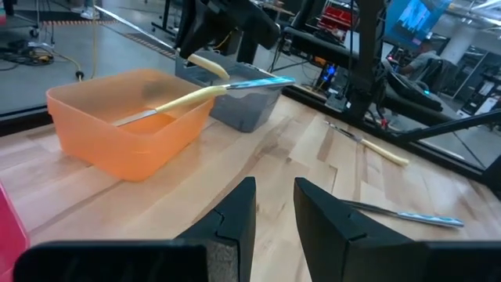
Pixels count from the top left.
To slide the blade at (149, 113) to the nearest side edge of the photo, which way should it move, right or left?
left
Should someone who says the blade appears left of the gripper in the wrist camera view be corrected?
no
